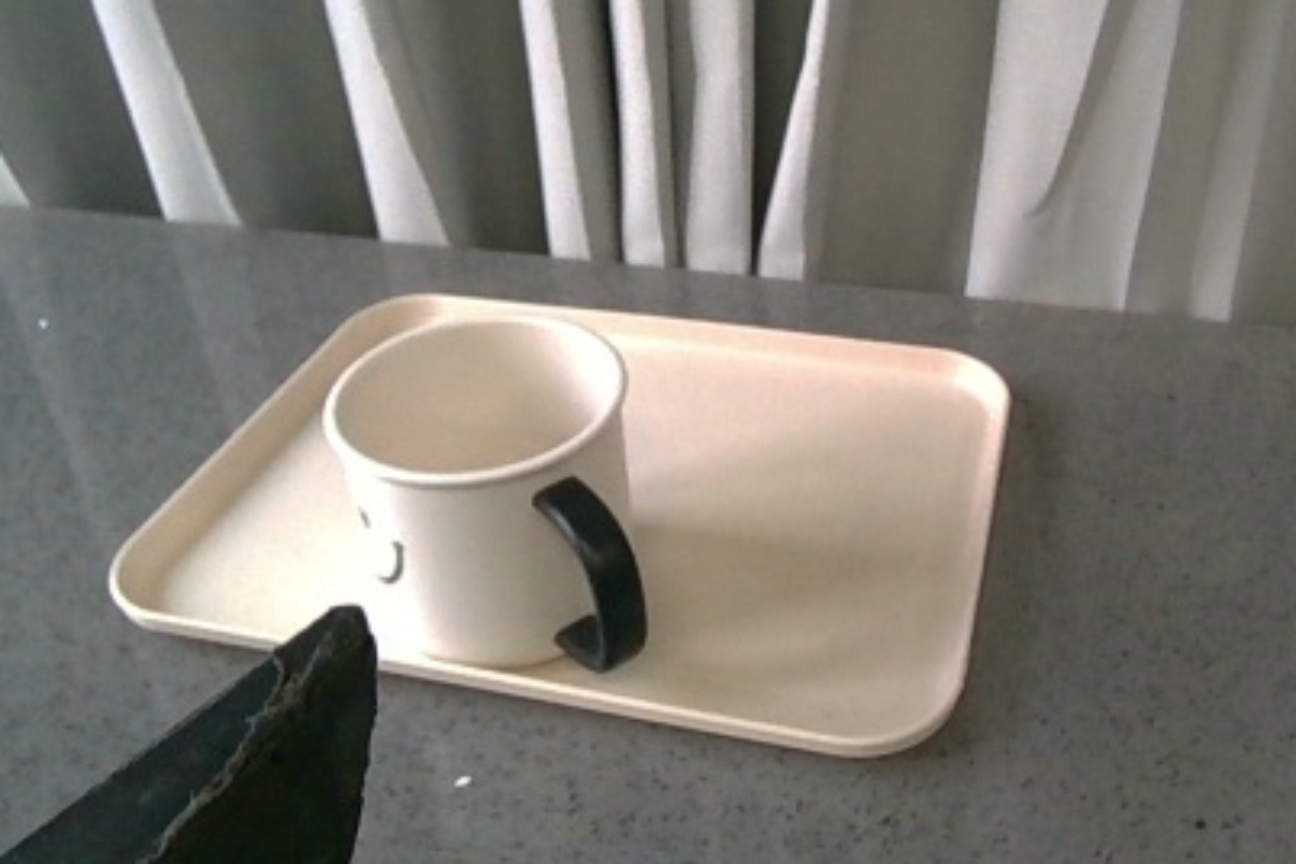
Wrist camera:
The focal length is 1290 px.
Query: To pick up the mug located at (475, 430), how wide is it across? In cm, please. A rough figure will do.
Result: 8
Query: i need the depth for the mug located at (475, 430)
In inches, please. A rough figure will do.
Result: 18
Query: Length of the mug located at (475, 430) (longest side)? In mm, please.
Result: 119
